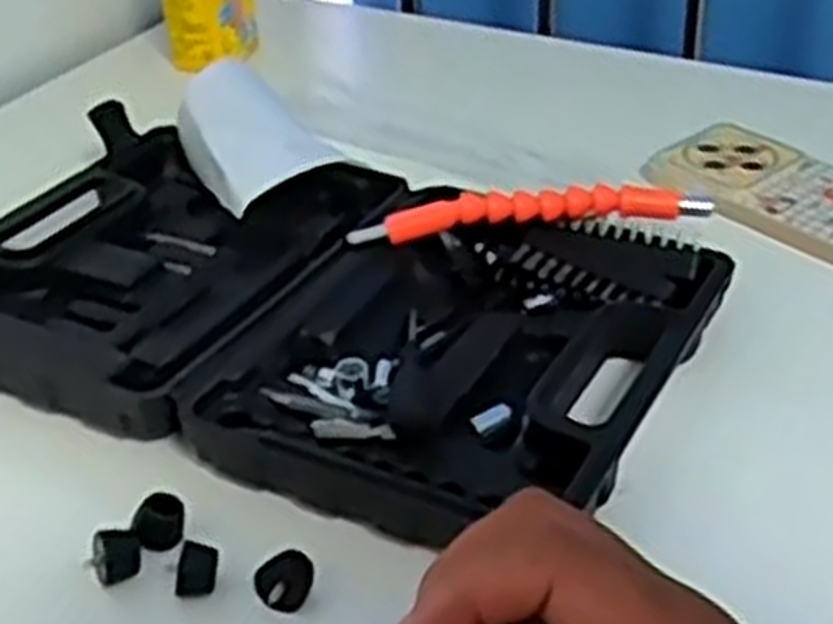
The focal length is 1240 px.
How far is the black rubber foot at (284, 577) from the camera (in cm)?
42.7
